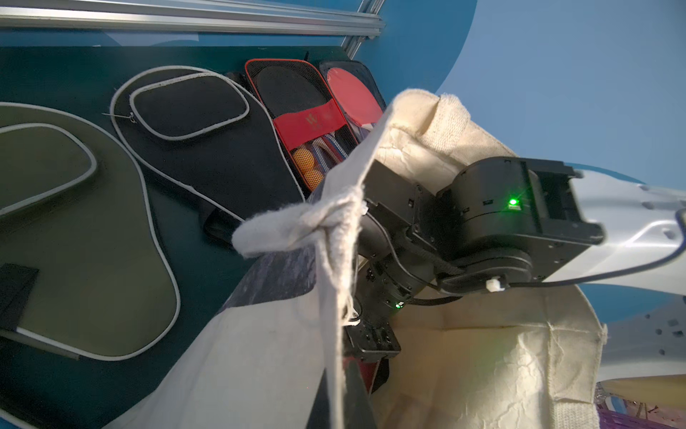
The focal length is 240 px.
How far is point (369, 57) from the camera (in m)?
0.669
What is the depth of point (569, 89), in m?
0.456
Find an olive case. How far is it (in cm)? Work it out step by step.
Location: (74, 241)
Endpoints: (90, 121), (90, 357)
Size in the image = 357 − 121 = 236 px
True size ≈ 23.0 cm
Depth = focal length × true size ÷ size in the image = 240 × 23.0 ÷ 236 = 23.4 cm
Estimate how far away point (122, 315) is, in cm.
23.3
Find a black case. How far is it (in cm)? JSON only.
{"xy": [207, 148], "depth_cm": 31.4}
